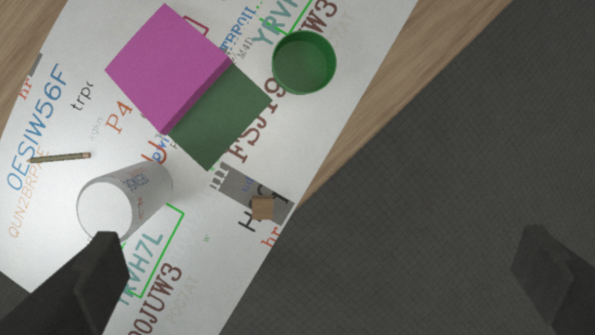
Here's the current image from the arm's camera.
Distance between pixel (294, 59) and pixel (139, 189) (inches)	8
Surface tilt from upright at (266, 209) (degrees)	90
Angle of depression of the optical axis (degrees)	81
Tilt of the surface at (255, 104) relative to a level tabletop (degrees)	0
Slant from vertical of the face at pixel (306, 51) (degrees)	90
